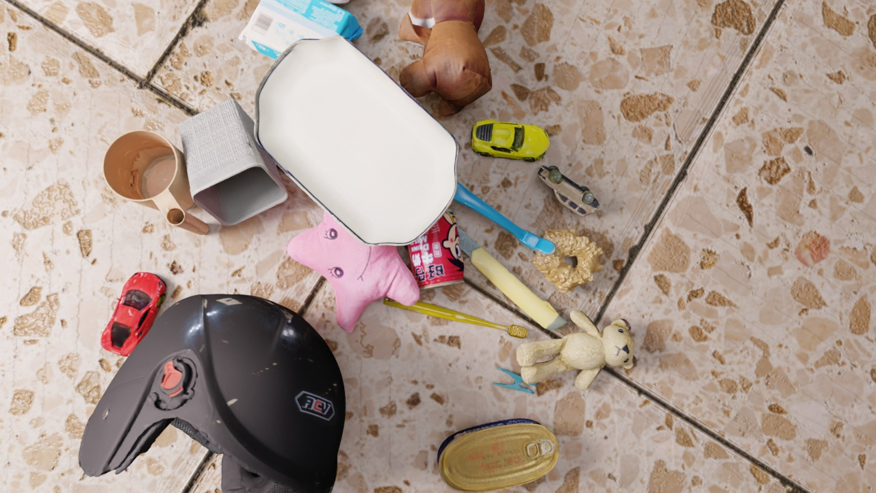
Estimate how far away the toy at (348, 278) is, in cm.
77.7
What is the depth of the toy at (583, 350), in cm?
78.5
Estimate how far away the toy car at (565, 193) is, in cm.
81.8
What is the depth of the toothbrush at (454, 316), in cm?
80.6
